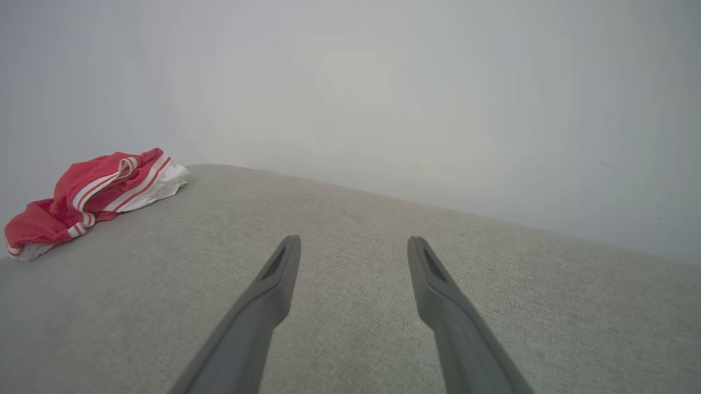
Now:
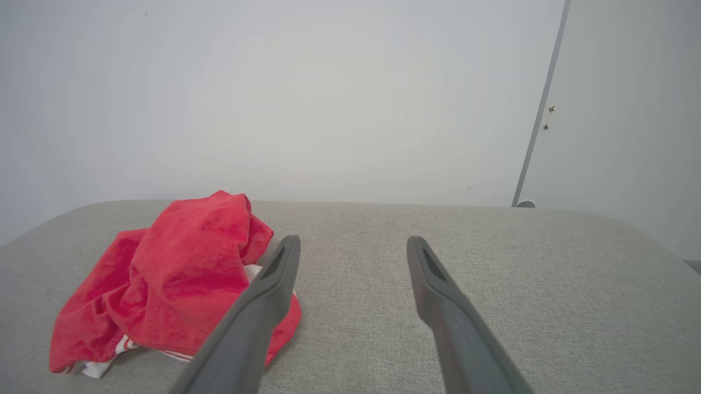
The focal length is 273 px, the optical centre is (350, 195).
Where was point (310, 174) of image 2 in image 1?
[442, 163]
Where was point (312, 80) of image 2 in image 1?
[481, 17]
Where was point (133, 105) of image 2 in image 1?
[239, 55]
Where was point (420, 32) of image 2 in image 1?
out of view
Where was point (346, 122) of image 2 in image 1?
[524, 90]
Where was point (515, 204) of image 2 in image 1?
out of view
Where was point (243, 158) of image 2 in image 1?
[355, 130]
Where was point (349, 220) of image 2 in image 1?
[538, 278]
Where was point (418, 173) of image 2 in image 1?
[631, 188]
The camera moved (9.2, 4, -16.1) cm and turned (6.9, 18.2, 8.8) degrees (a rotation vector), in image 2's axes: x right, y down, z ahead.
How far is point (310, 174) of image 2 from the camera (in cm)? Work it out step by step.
In image 1: (442, 163)
Lens distortion: small
Without the rotation = (442, 163) rotated by (-6.9, -18.2, -8.8) degrees = (349, 191)
Disparity in x = 349 - 310 = 39 px
Pixels from centre = 349 - 350 = -1 px
Depth = (focal length · move right - pixels from centre · move ahead) / disparity = (273 · 9.2 - (-1) · (-16.1)) / 39 = (2511.6 - 16.1) / 39 = 2495.5 / 39 = 64.0 cm
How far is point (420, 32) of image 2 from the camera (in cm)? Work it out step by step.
In image 1: out of view, so can't triangulate
Estimated depth ≈ 48.2 cm
